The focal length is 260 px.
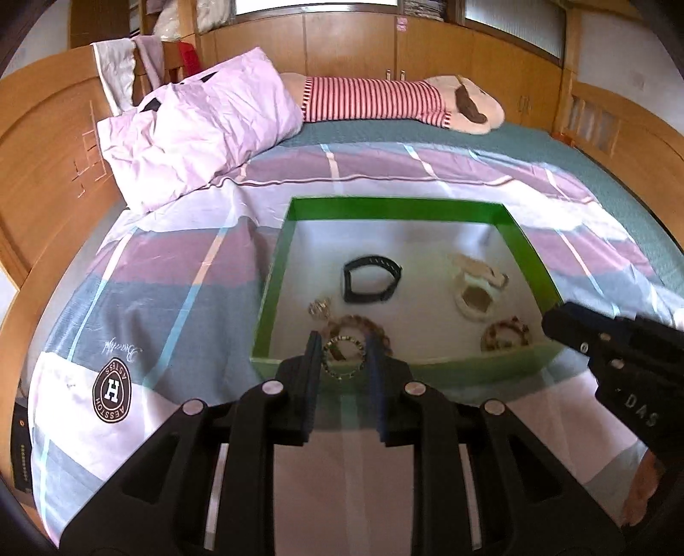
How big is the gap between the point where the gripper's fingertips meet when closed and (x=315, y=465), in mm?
129

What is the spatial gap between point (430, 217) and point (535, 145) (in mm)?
972

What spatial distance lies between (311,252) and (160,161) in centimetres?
41.8

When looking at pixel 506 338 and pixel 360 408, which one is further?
pixel 506 338

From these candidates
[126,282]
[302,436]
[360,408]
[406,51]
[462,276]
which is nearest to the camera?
[302,436]

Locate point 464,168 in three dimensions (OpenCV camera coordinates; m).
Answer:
(0.277, -0.234, 0.518)

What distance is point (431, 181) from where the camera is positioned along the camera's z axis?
48.6cm

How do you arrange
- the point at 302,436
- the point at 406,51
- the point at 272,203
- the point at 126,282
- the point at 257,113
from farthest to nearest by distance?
the point at 406,51, the point at 257,113, the point at 272,203, the point at 126,282, the point at 302,436

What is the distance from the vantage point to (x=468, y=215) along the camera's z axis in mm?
310

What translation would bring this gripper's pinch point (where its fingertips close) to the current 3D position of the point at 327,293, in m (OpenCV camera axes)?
(-0.016, -0.011, 0.161)

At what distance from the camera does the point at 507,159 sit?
555 mm

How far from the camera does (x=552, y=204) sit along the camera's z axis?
0.402 metres

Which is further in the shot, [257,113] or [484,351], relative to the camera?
[257,113]

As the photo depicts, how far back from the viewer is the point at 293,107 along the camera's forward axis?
622 mm

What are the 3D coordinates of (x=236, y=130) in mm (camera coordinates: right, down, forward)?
(-241, -323, 505)

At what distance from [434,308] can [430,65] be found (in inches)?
45.80

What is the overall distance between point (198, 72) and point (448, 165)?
1.017m

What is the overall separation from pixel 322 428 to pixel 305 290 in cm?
15.3

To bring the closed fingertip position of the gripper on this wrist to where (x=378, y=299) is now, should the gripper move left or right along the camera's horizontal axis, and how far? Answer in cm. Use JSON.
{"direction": "right", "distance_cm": 3.9}

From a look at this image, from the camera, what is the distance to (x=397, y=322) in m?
0.264

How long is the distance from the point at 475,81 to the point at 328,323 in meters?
1.331

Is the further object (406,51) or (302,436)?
(406,51)

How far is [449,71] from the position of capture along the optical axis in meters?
0.875

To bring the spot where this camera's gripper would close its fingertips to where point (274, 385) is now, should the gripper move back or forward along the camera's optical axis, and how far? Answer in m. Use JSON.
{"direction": "back", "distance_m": 0.054}

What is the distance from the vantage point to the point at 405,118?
0.843m

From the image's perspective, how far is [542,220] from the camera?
0.396 metres

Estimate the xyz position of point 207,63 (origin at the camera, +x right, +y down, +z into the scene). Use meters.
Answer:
(-0.570, -0.882, 0.741)
